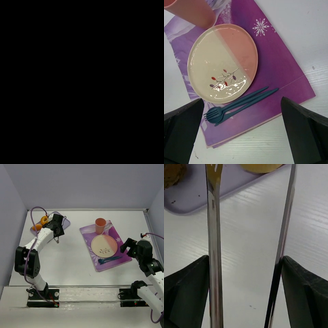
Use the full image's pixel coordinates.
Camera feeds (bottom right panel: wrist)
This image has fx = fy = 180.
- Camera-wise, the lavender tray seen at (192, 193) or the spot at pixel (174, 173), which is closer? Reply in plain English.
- Looking at the lavender tray seen at (192, 193) and the spot at pixel (174, 173), the camera sits closer to the spot at pixel (174, 173).
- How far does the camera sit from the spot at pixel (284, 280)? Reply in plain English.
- The z-distance from the camera to the spot at pixel (284, 280) is 14.4cm.
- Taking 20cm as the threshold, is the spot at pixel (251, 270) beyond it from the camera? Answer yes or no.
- yes
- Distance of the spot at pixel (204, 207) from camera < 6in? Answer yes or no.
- no
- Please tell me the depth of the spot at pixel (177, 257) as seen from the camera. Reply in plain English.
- From the lens, the spot at pixel (177, 257) is about 27.3cm away.
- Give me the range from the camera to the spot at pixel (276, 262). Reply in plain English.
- The spot at pixel (276, 262) lies at roughly 26.3cm from the camera.
